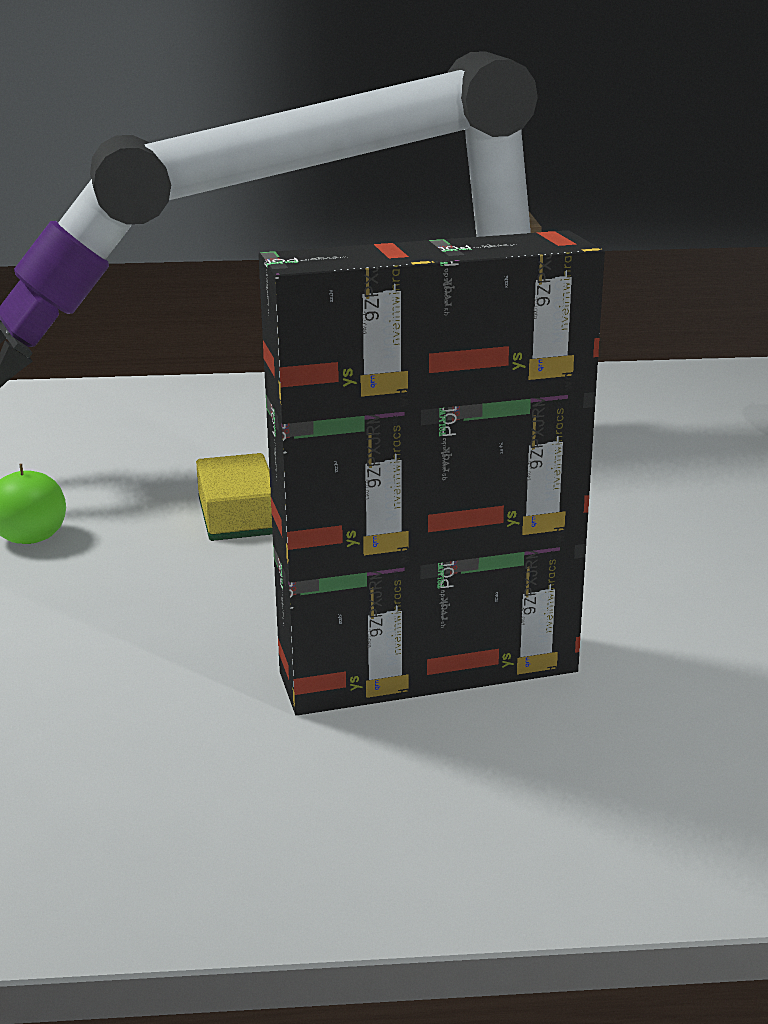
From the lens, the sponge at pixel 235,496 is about one hundred twelve centimetres away.
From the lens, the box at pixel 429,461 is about eighty-three centimetres away.
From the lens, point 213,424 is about one hundred thirty-eight centimetres away.
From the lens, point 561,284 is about eighty centimetres away.
